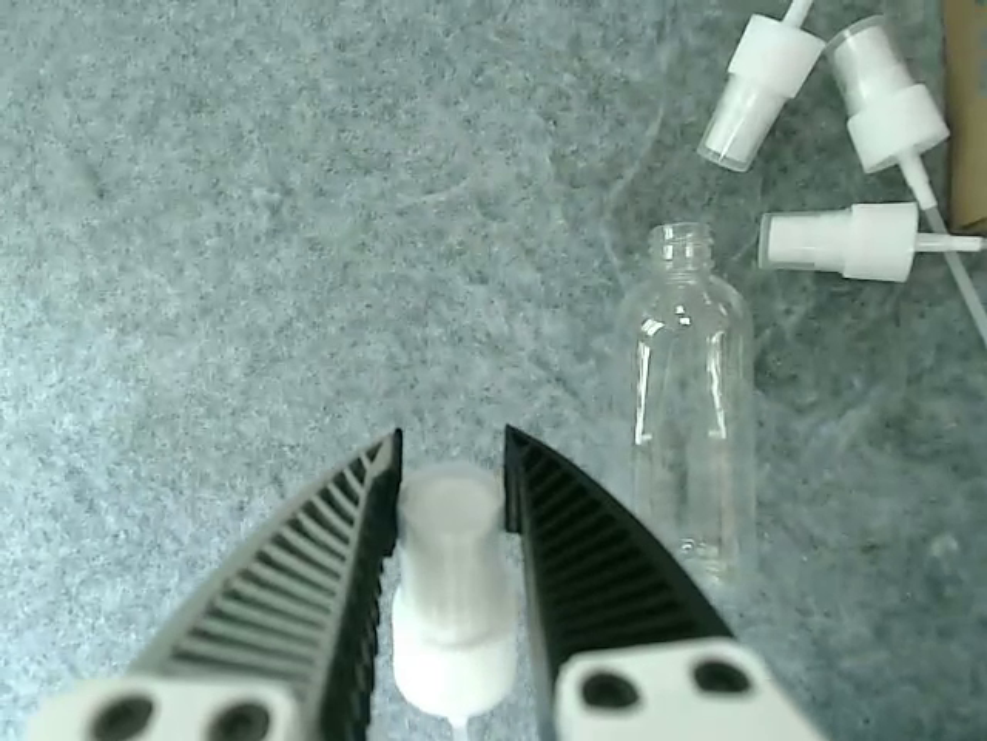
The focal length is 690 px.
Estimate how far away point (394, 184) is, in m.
0.25
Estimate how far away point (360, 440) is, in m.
0.25
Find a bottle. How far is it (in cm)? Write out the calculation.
Position in the image: (683, 389)
Edge pixels: (618, 406), (752, 402)
Size in pixels = sqrt((752 - 618)**2 + (406 - 402)**2) = 134 px
Real size ~ 4.2 cm
Distance = focal length * real size / size in pixels = 690 * 4.2 / 134 = 21.6 cm
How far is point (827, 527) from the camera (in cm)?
22.4
